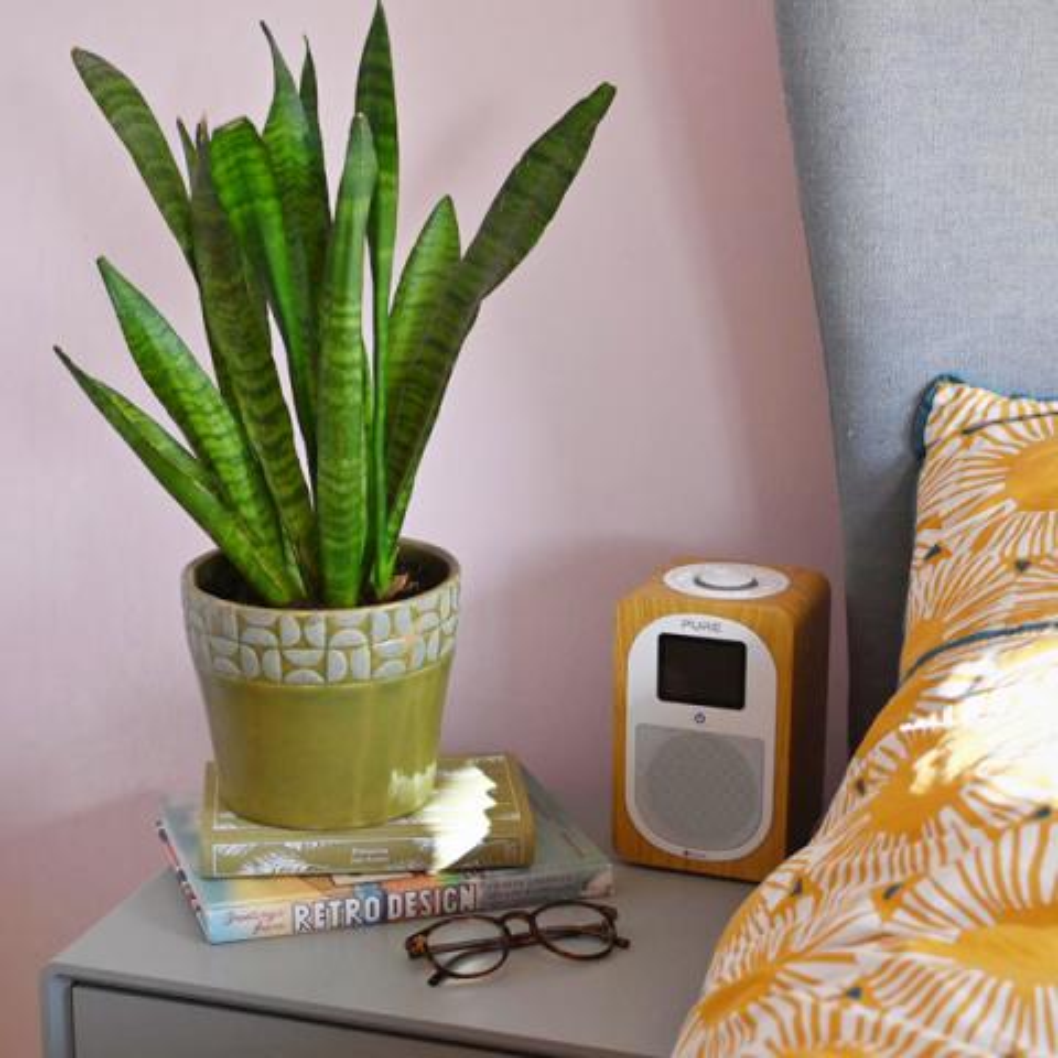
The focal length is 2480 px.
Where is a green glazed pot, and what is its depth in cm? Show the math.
Position in the image: (325, 695)
Edges: (206, 702), (446, 688)
Apparent size = √((446 − 206)² + (702 − 688)²) = 240 px
Actual size ≈ 14.4 cm
Depth = focal length × actual size / apparent size = 2480 × 14.4 / 240 = 148.8 cm
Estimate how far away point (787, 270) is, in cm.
164.3
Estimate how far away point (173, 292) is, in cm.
175.7
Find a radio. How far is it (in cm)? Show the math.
Position in the image: (719, 717)
Edges: (704, 873), (737, 563)
Apparent size = √((737 − 704)² + (873 − 563)²) = 312 px
Actual size ≈ 19.3 cm
Depth = focal length × actual size / apparent size = 2480 × 19.3 / 312 = 153.4 cm
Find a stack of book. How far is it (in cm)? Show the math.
Position in the image: (384, 860)
Edges: (177, 873), (591, 843)
Apparent size = √((591 − 177)² + (873 − 843)²) = 415 px
Actual size ≈ 24.9 cm
Depth = focal length × actual size / apparent size = 2480 × 24.9 / 415 = 148.8 cm
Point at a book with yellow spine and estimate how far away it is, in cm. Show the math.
Position in the image: (406, 843)
Edges: (199, 851), (530, 812)
Apparent size = √((530 − 199)² + (851 − 812)²) = 333 px
Actual size ≈ 20.1 cm
Depth = focal length × actual size / apparent size = 2480 × 20.1 / 333 = 149.7 cm
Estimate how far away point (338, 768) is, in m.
1.487
